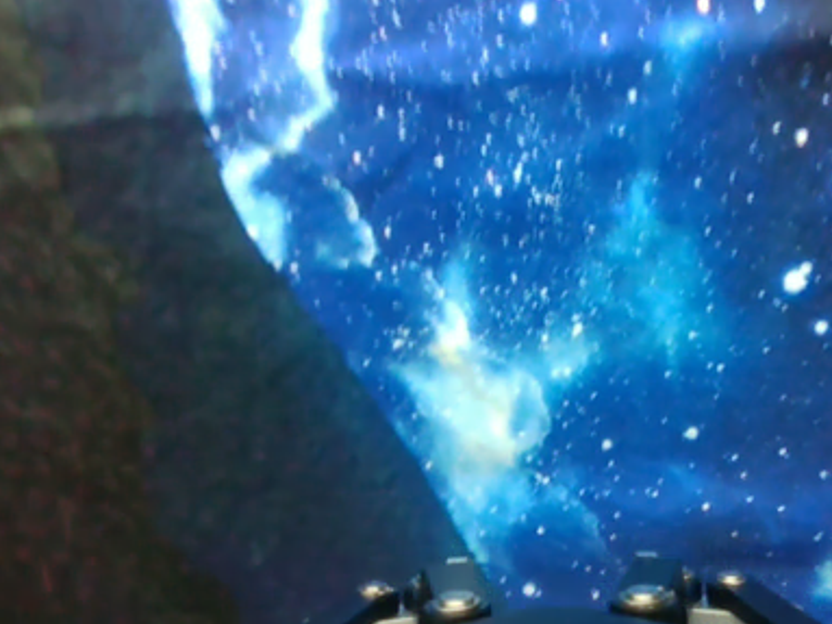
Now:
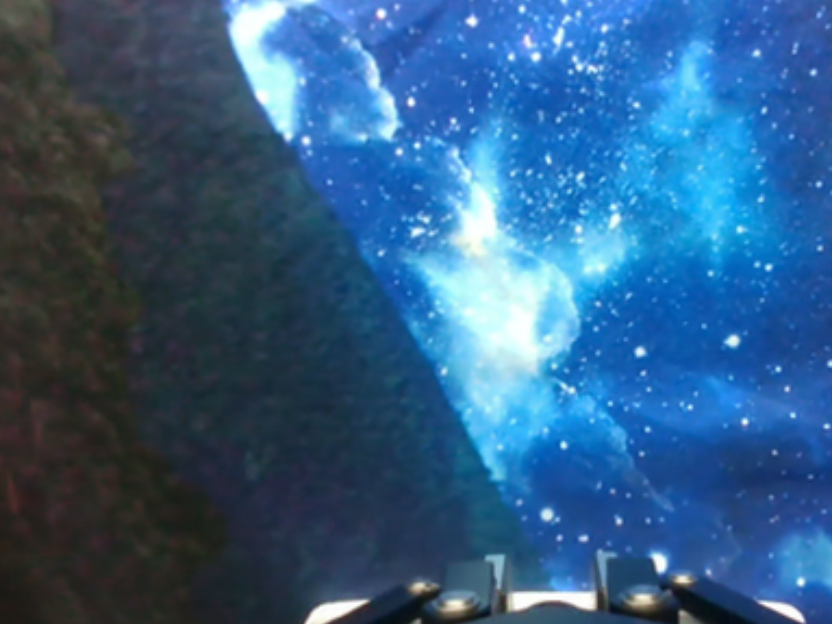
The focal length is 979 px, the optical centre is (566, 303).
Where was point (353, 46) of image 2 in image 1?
[333, 185]
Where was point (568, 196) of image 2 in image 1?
[533, 309]
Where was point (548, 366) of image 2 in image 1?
[523, 459]
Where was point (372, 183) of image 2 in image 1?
[356, 302]
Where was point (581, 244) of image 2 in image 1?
[547, 351]
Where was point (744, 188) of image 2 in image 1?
[693, 298]
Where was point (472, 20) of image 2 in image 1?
[439, 160]
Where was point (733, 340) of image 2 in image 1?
[691, 432]
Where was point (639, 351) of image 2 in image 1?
[606, 443]
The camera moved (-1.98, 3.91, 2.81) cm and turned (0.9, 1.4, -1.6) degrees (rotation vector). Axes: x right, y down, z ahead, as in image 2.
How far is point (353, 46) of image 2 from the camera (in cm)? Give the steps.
Match in image 1: (333, 185)
Lens distortion: small
With the camera's turn undone = (333, 185) rotated by (-0.9, -1.4, 1.6) degrees = (311, 193)
Parallax in y = 193 - 46 = 147 px
Pixels from centre = 193 - 303 = -110 px
Depth = (focal length × move down - pixels from centre × move ahead) / parallax = (979 × 3.91 - (-110) × 2.81) / 147 = (3827.89 - (-309.1)) / 147 = 4136.99 / 147 = 28.1 cm
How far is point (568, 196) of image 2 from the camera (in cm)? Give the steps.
Match in image 1: (533, 309)
Lens distortion: small
With the camera's turn undone = (533, 309) rotated by (-0.9, -1.4, 1.6) degrees = (509, 323)
Parallax in y = 323 - 196 = 127 px
Pixels from centre = 323 - 303 = 20 px
Depth = (focal length × move down - pixels from centre × move ahead) / parallax = (979 × 3.91 - 20 × 2.81) / 127 = (3827.89 - 56.2) / 127 = 3771.69 / 127 = 29.7 cm
